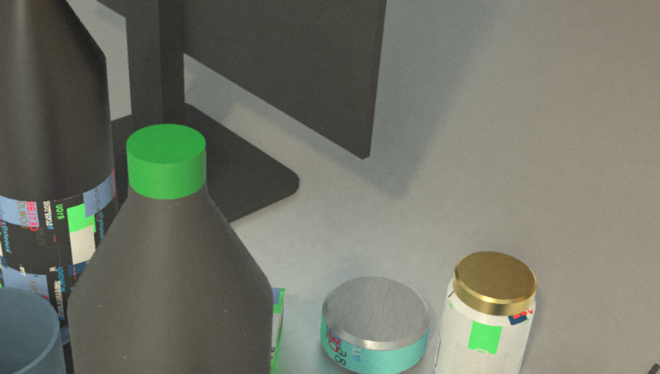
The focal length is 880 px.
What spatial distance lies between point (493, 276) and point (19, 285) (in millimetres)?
331

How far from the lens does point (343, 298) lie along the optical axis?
0.69m

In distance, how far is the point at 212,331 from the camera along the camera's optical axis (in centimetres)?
35.1

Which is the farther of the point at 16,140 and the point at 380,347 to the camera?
the point at 380,347

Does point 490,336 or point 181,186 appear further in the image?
point 490,336

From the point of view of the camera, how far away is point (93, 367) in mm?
357

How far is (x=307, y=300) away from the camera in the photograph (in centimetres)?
74.3

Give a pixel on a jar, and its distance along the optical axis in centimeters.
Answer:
[486, 315], 61.2 centimeters

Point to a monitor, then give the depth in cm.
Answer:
[265, 58], 71.7 cm

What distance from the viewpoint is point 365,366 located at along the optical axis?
0.67m

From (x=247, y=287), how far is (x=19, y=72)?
24.5cm

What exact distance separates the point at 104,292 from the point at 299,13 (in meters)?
0.37

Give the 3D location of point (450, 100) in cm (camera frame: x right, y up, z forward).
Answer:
(14.5, 10.4, 106.7)

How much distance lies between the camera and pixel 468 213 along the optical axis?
0.87 meters

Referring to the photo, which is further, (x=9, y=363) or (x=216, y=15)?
(x=216, y=15)

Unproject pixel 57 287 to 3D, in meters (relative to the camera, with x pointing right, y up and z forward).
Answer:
(-0.188, -0.070, 0.609)

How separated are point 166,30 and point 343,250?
0.825 ft

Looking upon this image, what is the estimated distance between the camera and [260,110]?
1.01 m

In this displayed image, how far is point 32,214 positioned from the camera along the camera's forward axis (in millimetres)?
574

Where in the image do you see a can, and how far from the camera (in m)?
(374, 326), 0.670 m
